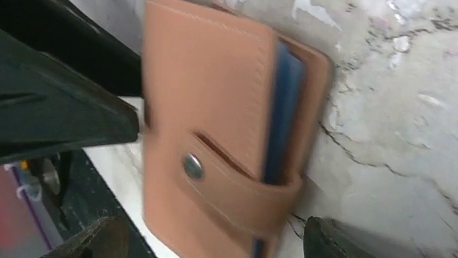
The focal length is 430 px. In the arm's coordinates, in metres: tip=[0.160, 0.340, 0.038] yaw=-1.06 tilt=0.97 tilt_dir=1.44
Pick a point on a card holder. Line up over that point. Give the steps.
Card holder: pixel (213, 210)
Going straight down, the gripper lands at: (225, 221)
Gap right in the image ≈ -0.006 m
Gap up in the image ≈ 0.001 m
Image right, in the arm's axes = (cos(yaw), sin(yaw)) = (cos(-1.06), sin(-1.06)) = (0.489, -0.872)
Image up, in the arm's axes = (-sin(yaw), cos(yaw)) = (0.872, 0.489)
Move = gap right * image right + gap up * image up = -0.006 * (0.489, -0.872) + 0.001 * (0.872, 0.489) = (-0.002, 0.006) m
Goal = tip + move = (0.160, 0.340) + (-0.002, 0.006) = (0.158, 0.346) m
Distance to move = sqrt((-0.002)^2 + 0.006^2) = 0.006 m
Lined up already (within 0.02 m)? 0.006 < 0.02, so yes
